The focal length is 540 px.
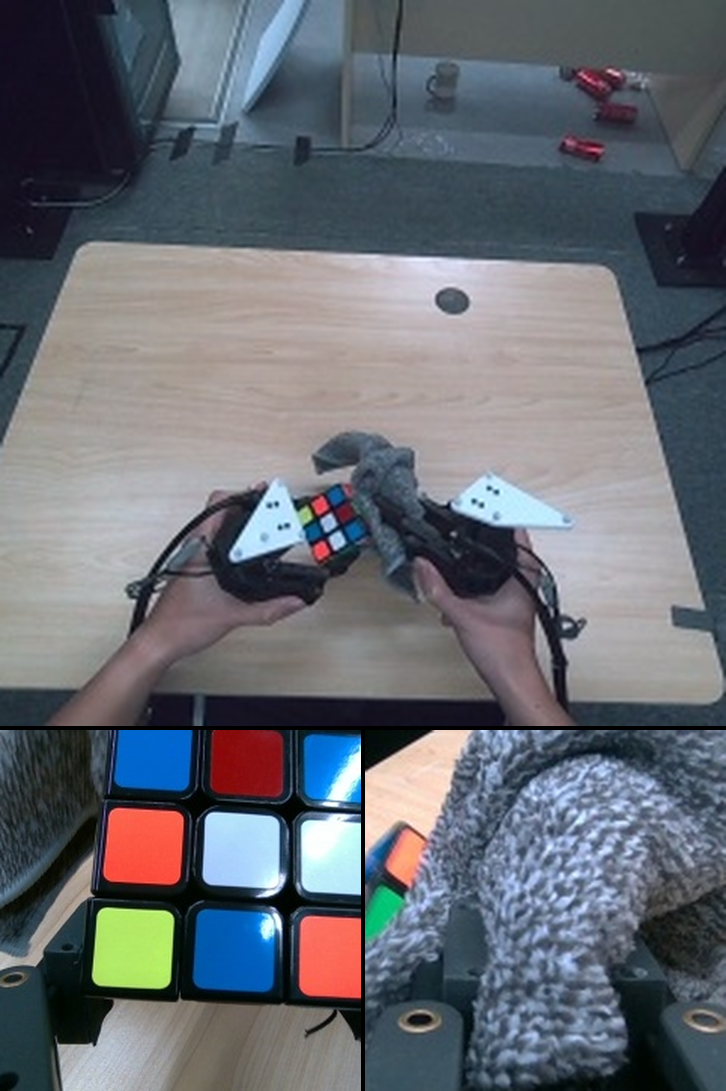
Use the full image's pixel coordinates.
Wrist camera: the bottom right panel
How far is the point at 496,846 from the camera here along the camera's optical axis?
0.289 ft

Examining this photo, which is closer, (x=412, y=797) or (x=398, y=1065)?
(x=398, y=1065)

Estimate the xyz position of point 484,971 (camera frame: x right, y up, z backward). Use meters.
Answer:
(-0.009, -0.009, -0.079)

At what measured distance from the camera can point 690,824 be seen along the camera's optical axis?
0.284ft

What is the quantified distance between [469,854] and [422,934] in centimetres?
1.7

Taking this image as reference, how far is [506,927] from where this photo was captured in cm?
7.7

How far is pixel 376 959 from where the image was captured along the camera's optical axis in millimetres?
87

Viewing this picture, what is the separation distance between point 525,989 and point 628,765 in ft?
0.134

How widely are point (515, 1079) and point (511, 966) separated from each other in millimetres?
15

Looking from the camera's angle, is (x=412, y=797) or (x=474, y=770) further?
(x=412, y=797)

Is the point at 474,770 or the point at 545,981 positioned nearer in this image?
the point at 545,981

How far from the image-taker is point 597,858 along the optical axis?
77 millimetres

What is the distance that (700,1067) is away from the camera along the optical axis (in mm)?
65

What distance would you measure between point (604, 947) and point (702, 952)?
0.041 meters

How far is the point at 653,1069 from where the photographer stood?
0.255 feet

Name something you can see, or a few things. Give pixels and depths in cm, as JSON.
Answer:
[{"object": "cloth", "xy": [606, 856], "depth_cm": 7.8}]

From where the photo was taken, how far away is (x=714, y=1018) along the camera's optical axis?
7.6 cm

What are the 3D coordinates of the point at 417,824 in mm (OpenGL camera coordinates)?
(-105, 70, -426)
